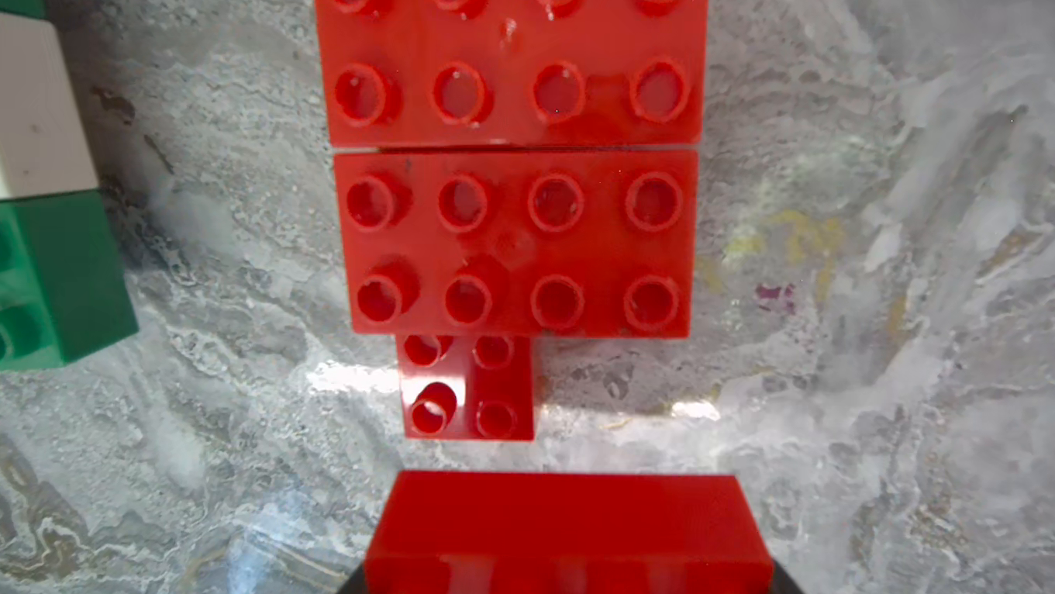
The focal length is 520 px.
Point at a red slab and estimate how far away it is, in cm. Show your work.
Position in the image: (464, 375)
Edges: (401, 388), (533, 388)
Apparent size = 533 − 401 = 132 px
Actual size ≈ 3.1 cm
Distance = focal length × actual size ÷ apparent size = 520 × 3.1 ÷ 132 = 12.2 cm
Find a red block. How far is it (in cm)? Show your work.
Position in the image: (501, 33)
Edges: (318, 39), (705, 30)
Apparent size = √((705 − 318)² + (39 − 30)²) = 387 px
Actual size ≈ 6.2 cm
Distance = focal length × actual size ÷ apparent size = 520 × 6.2 ÷ 387 = 8.3 cm
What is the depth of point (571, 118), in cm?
8.3
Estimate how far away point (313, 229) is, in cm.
13.5
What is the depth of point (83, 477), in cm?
16.0
